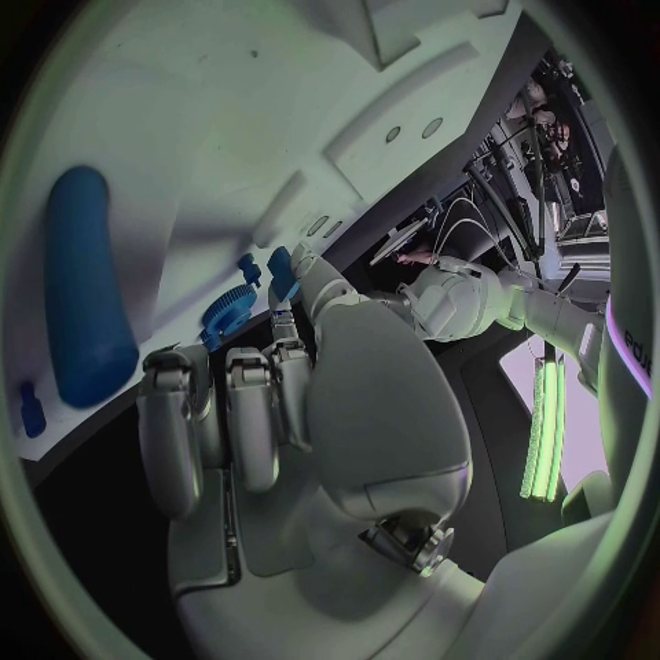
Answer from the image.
Give a pixel on a gear, and its distance along the optical axis in inches.
=> (227, 312), 6.3 in
Distance of the spot at pixel (171, 272) from the lens?
=> Close to 3.0 in.
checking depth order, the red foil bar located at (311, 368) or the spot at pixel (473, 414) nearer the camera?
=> I can't answer that: there isn't a red foil bar in the photo.
